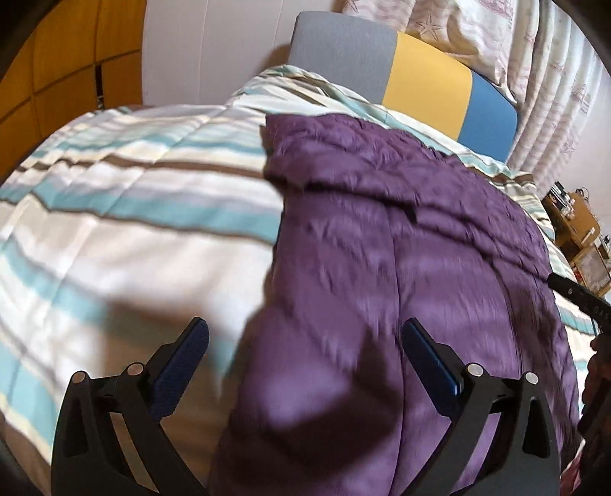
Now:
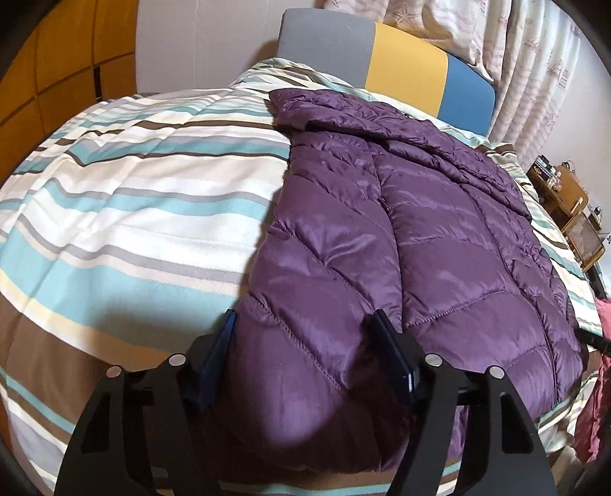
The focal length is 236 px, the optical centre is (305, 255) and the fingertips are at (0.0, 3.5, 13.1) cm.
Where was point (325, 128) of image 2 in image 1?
[332, 188]
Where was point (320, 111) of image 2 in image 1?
[327, 162]
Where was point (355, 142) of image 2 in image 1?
[371, 214]
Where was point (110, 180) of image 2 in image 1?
[64, 253]
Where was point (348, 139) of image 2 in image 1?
[362, 208]
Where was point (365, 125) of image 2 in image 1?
[388, 188]
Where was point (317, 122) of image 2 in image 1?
[321, 182]
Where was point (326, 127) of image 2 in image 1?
[333, 188]
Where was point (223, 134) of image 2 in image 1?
[195, 189]
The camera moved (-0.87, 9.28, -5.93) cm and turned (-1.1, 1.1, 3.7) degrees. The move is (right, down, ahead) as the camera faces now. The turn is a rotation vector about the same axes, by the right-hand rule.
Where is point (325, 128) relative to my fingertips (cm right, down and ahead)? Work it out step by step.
Match in image 1: (332, 188)
Lens distortion: too large to triangulate
Estimated depth ≈ 25.8 cm
Right of the camera ≈ 2.4 cm
Down from the camera ≈ -15.4 cm
From the fingertips = (right, down, depth) - fingertips = (2.4, -15.4, 25.8) - (0.0, 3.5, 13.1) = (2.4, -18.9, 12.7) cm
Is that point where the fingertips would close? no
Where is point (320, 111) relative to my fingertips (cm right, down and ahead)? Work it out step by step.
Match in image 1: (327, 162)
Lens distortion: too large to triangulate
Estimated depth ≈ 26.6 cm
Right of the camera ≈ 1.9 cm
Down from the camera ≈ -18.7 cm
From the fingertips = (right, down, depth) - fingertips = (1.9, -18.7, 26.6) - (0.0, 3.5, 13.1) = (1.9, -22.2, 13.5) cm
Is that point where the fingertips would close? no
